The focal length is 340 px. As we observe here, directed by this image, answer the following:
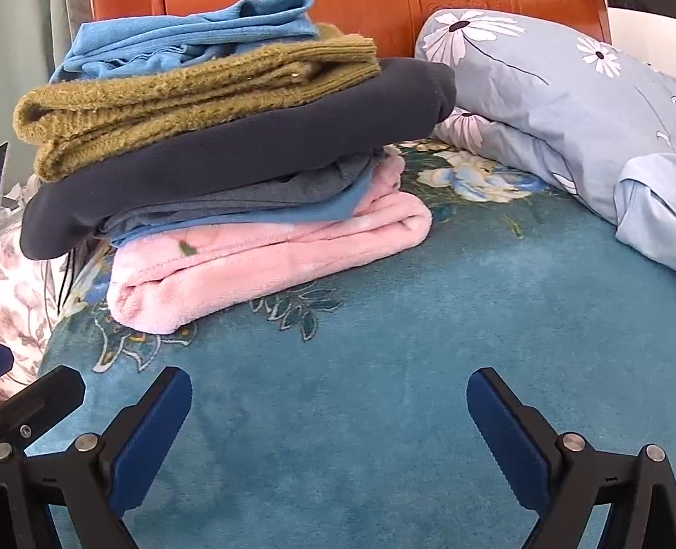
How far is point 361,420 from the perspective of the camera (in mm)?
166

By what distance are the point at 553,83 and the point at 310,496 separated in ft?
1.803

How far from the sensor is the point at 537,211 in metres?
0.338

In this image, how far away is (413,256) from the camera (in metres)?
0.288

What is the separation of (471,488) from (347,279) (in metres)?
0.181

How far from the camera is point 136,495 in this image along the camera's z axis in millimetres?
59

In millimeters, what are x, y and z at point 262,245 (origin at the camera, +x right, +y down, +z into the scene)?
(-58, -23, 257)

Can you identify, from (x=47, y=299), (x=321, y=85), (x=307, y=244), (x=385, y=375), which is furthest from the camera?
(x=47, y=299)

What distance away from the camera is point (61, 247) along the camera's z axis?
21.4 centimetres

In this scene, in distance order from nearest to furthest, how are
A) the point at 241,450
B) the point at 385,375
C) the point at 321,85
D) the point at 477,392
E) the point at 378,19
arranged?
the point at 477,392 → the point at 241,450 → the point at 385,375 → the point at 321,85 → the point at 378,19

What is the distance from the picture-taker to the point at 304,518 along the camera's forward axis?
0.405 feet

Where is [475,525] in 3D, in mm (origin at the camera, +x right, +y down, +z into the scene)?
(62, 110, 111)

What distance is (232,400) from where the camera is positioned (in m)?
0.182

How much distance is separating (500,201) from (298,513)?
1.227 feet

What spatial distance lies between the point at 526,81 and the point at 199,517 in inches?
23.09

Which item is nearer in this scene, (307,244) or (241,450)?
(241,450)

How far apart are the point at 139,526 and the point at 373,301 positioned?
210mm

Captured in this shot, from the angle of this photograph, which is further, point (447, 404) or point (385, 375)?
point (385, 375)

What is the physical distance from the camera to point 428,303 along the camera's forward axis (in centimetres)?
23.7

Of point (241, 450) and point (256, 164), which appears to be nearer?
point (241, 450)

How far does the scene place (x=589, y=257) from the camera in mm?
258

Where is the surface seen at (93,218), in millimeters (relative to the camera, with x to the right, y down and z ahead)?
(-188, -43, 211)

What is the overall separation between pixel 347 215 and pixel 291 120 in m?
0.089
